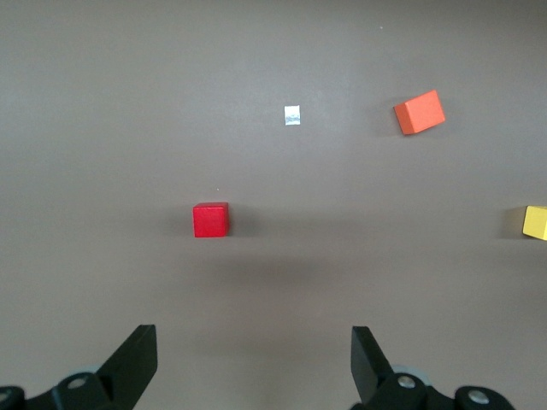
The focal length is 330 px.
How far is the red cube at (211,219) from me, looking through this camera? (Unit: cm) 51.3
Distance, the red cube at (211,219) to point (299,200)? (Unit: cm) 15.0
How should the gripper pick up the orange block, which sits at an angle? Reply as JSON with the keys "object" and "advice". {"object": "orange block", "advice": "Turn the gripper to line up with two opposite sides of the block, then close gently and lift."}
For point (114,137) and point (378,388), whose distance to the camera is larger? point (114,137)
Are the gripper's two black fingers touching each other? No, they're apart.
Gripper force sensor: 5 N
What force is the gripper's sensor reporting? The gripper's force sensor reads 5 N.
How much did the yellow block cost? Can't tell from the photo.
